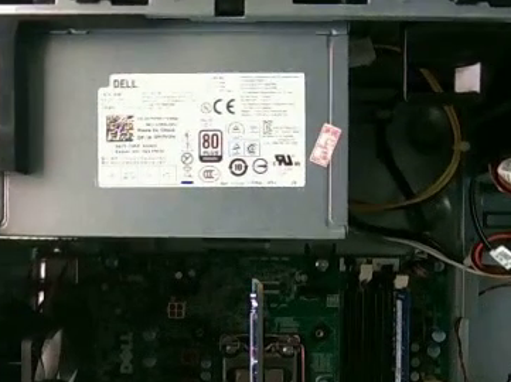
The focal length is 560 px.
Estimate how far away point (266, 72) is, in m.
0.21
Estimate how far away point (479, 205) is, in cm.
35.4
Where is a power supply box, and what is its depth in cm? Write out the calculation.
Location: (170, 129)
Edges: (28, 129), (342, 131)
Size in pixels = sqrt((342 - 28)^2 + (131 - 129)^2) = 314 px
Real size: about 11.7 cm
Distance from the camera = focal length * real size / size in pixels = 560 * 11.7 / 314 = 20.9 cm
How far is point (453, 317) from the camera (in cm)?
36.1
